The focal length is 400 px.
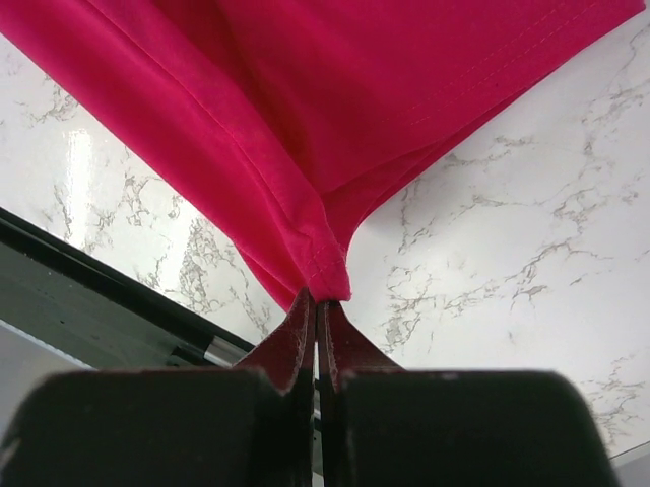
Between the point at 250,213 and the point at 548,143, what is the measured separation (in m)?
0.148

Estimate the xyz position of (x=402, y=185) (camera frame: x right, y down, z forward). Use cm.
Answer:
(4.2, -3.1, 20.7)

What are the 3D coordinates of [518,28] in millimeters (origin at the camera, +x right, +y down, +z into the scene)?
(79, -87, 159)

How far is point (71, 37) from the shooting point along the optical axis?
187 mm

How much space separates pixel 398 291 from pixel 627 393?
163mm

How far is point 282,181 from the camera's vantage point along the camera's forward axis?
6.62 inches

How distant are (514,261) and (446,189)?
0.060m

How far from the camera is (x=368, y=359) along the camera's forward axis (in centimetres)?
8.3

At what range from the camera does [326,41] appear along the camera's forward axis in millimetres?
174

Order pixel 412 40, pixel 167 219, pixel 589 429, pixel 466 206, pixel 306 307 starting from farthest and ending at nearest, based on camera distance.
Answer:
1. pixel 167 219
2. pixel 466 206
3. pixel 412 40
4. pixel 306 307
5. pixel 589 429

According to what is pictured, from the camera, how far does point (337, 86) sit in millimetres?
183

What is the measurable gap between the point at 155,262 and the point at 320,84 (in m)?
0.195

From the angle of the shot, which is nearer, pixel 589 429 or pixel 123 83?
pixel 589 429

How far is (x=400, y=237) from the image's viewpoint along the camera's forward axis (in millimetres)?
237

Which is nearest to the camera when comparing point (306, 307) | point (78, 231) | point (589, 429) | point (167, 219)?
point (589, 429)

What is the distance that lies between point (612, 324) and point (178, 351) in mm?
329

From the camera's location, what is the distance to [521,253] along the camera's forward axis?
0.222 meters

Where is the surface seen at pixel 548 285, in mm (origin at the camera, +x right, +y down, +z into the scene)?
(131, 24, 229)

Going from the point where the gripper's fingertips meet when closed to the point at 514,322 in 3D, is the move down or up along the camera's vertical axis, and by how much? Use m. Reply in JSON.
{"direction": "down", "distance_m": 0.028}

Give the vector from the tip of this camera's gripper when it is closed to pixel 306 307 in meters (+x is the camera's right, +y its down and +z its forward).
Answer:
(-0.003, -0.001, -0.027)

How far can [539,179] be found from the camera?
19.8 cm

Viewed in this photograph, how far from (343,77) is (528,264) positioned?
14.6cm

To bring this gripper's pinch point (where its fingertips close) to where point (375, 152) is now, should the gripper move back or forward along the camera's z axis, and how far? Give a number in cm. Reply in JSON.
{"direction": "forward", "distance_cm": 4.4}

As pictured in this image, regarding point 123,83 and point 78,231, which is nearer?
point 123,83

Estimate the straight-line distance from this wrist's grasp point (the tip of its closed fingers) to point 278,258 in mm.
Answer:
48

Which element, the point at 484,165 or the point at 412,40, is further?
the point at 484,165

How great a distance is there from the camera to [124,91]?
0.193 m
